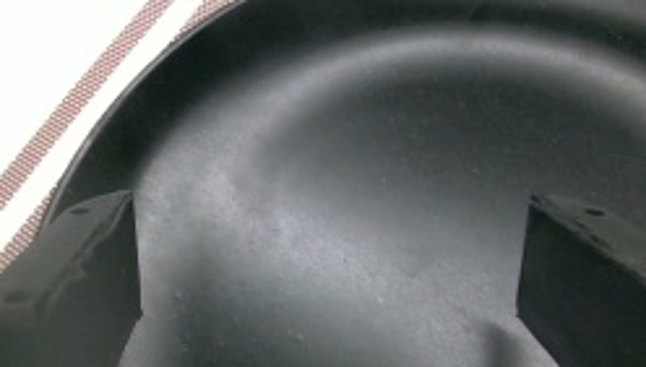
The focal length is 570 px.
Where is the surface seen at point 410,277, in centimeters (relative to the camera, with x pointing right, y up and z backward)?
(2.2, -2.4, -14.9)

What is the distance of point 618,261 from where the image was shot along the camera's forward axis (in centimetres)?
7.9

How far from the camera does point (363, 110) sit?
171 mm

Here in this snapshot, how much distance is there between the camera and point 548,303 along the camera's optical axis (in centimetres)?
9.7

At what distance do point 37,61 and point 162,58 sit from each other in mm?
81

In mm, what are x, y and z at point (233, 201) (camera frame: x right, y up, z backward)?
(-26, -5, -164)

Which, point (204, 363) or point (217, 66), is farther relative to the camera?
point (217, 66)

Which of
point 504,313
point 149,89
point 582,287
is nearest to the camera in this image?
point 582,287

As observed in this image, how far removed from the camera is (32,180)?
0.188 m

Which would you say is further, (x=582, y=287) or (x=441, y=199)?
(x=441, y=199)

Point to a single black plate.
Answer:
(511,63)

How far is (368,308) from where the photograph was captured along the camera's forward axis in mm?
146

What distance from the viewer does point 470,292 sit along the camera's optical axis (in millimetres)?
145

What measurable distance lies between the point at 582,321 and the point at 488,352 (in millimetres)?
53

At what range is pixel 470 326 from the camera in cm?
14.1

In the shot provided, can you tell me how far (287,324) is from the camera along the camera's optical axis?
0.146 metres

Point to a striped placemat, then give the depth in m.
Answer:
[121,58], 0.208 m

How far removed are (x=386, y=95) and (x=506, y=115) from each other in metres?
0.034

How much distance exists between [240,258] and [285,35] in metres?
0.071
